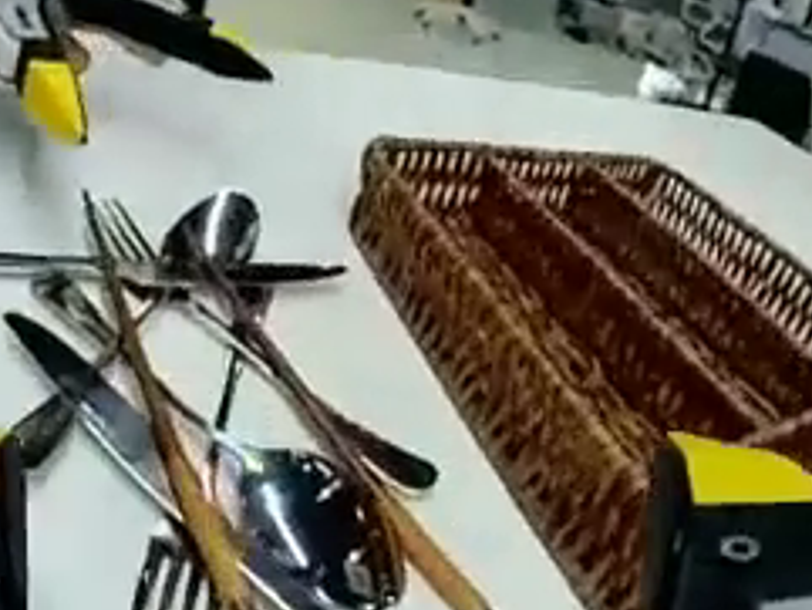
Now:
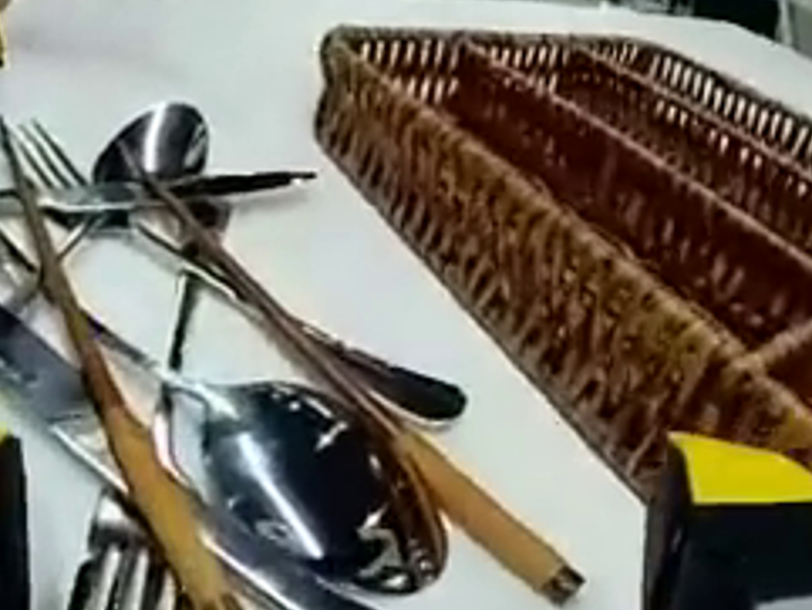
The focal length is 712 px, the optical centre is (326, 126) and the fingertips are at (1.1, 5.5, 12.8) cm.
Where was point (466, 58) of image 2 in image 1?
[488, 171]
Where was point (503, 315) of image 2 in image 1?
[480, 409]
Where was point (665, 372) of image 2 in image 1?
[587, 477]
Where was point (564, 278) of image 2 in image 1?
[526, 392]
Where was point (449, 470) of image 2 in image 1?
[415, 527]
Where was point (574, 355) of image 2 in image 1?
[527, 450]
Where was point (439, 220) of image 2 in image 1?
[442, 323]
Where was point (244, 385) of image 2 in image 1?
[271, 449]
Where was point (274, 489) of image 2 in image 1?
[285, 527]
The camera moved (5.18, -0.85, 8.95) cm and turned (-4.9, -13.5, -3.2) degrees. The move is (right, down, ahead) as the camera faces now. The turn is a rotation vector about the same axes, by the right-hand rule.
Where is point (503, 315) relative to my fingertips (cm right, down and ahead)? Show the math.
Same point in image 1: (480, 409)
Lens distortion: too large to triangulate
Depth ~ 21.6 cm
Right of the camera ~ 5.6 cm
Down from the camera ~ 6.0 cm
Offset = (right, down, depth) - fingertips = (5.6, 6.0, 21.6) - (1.1, 5.5, 12.8) = (4.5, 0.5, 8.8) cm
Between the fingers? no
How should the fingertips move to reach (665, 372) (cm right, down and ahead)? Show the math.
Same point in image 1: (587, 477)
Lens distortion: too large to triangulate
Depth ~ 15.7 cm
Right of the camera ~ 8.5 cm
Down from the camera ~ 6.2 cm
Offset = (right, down, depth) - fingertips = (8.5, 6.2, 15.7) - (1.1, 5.5, 12.8) = (7.4, 0.7, 2.9) cm
Between the fingers? no
